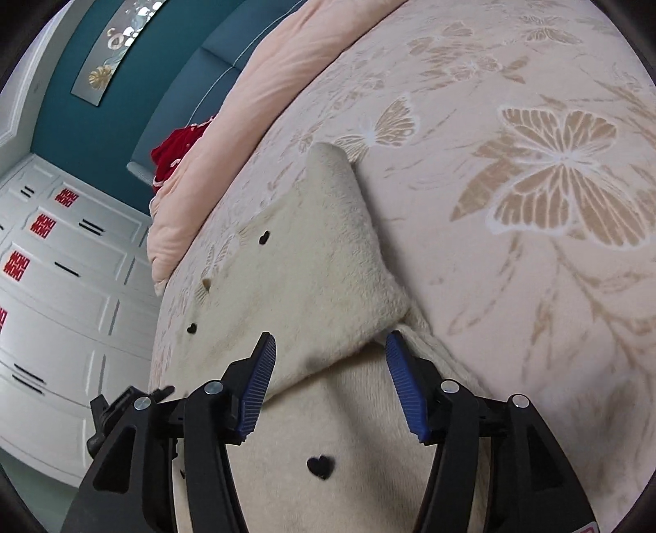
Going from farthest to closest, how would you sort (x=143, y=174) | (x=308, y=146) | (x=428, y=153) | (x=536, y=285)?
(x=143, y=174), (x=308, y=146), (x=428, y=153), (x=536, y=285)

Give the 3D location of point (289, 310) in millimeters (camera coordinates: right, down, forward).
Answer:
(-32, 27, 196)

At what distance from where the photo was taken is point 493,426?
0.198 ft

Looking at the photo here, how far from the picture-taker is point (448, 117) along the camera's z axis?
17.6 centimetres

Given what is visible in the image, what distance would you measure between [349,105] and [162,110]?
1576 mm

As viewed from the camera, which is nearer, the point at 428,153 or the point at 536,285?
the point at 536,285

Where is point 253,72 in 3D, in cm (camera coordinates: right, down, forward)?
(-31.0, -83.3, 75.5)

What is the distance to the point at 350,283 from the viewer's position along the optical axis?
0.144 meters

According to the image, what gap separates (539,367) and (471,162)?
138mm

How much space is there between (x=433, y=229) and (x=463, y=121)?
11.0 centimetres

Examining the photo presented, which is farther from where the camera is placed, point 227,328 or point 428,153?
point 227,328

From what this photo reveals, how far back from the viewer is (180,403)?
73mm

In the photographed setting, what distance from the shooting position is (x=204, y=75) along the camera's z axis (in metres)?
1.030

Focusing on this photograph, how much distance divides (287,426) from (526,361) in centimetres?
15.3

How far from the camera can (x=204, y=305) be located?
38.5 cm

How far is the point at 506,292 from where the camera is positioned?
0.342ft

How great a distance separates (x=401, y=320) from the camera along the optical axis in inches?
5.01

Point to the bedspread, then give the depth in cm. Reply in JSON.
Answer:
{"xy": [533, 287], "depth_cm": 9.4}

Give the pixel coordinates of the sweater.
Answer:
(312, 267)
